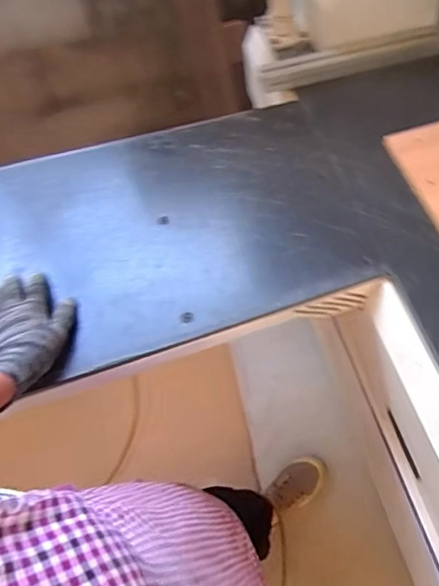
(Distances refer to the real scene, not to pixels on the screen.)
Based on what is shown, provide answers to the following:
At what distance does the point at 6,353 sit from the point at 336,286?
419 mm

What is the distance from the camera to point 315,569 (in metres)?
1.418

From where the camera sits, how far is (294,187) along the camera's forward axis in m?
0.779

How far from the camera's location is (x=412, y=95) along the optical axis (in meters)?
0.815

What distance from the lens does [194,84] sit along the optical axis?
162.0 centimetres

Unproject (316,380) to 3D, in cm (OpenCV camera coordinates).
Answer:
(28.7, 23.8, 143.3)

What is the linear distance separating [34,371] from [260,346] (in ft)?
2.873

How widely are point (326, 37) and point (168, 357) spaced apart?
0.751 m

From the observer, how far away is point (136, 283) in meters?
0.740

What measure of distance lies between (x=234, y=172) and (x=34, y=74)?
1.032m

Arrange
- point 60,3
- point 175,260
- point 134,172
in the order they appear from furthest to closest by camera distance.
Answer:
1. point 60,3
2. point 134,172
3. point 175,260

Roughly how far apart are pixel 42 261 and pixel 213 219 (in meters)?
0.255

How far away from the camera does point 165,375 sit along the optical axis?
147.0cm

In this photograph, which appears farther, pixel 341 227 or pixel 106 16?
pixel 106 16

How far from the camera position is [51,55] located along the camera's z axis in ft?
4.848

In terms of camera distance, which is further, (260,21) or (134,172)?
(260,21)

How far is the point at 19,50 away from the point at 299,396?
4.285ft

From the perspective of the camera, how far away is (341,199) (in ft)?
2.475

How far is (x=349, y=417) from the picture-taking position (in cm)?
140.5

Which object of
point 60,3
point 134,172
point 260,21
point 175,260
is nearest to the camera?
point 175,260

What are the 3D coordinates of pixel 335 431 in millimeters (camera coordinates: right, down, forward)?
(333, 370, 1419)

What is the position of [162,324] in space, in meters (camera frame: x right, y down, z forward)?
(-0.070, 0.035, 0.702)

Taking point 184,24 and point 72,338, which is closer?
point 72,338
